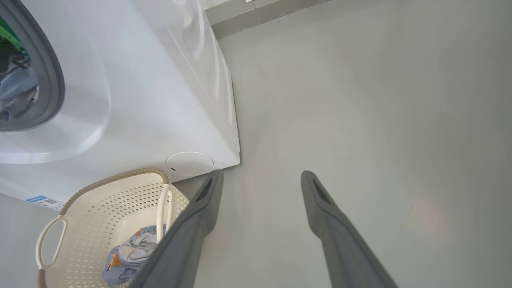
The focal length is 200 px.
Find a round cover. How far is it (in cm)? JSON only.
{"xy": [189, 163], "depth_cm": 45.2}
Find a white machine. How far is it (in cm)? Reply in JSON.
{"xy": [152, 79], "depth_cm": 27.3}
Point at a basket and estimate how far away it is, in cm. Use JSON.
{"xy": [99, 208], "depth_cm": 46.2}
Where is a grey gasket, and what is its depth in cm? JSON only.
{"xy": [55, 79], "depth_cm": 26.7}
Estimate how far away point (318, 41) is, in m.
0.710
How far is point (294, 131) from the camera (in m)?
0.515
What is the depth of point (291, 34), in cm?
78.7
